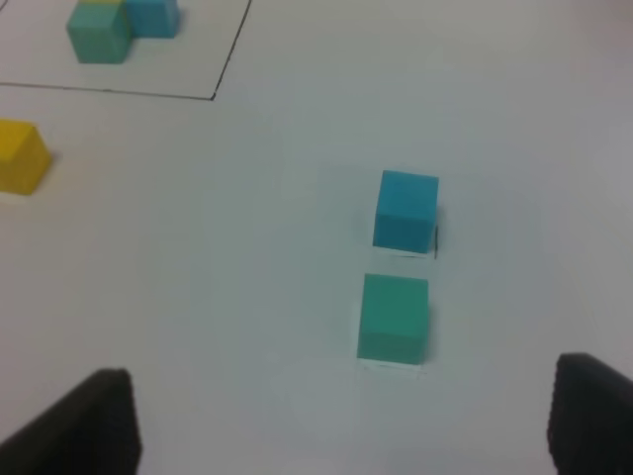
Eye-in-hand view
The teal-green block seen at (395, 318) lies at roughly 14.2in from the camera.
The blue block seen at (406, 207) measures 1.6in across.
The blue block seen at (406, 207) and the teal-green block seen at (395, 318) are 3.4in apart.
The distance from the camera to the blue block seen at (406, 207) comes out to 16.3in.
